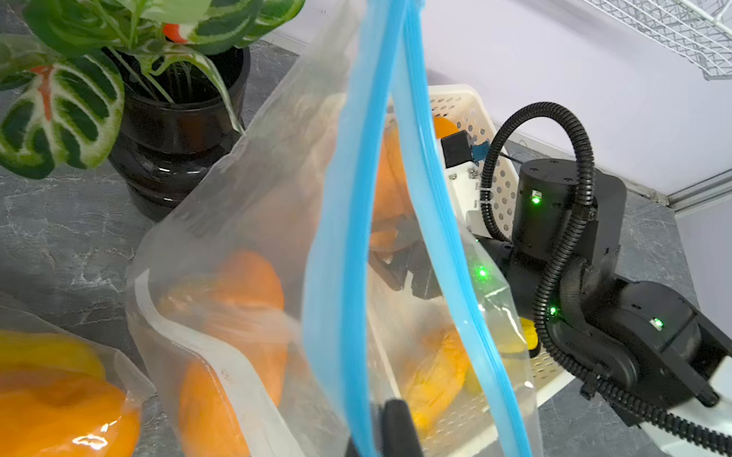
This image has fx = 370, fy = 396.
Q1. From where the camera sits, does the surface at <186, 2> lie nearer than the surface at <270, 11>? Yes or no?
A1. Yes

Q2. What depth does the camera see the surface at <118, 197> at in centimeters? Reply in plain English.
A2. It's about 35.7 centimetres away.

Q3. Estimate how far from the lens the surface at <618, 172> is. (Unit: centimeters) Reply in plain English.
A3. Close to 72.4 centimetres.

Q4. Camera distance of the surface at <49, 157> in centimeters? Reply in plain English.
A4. Depth: 14.8 centimetres.

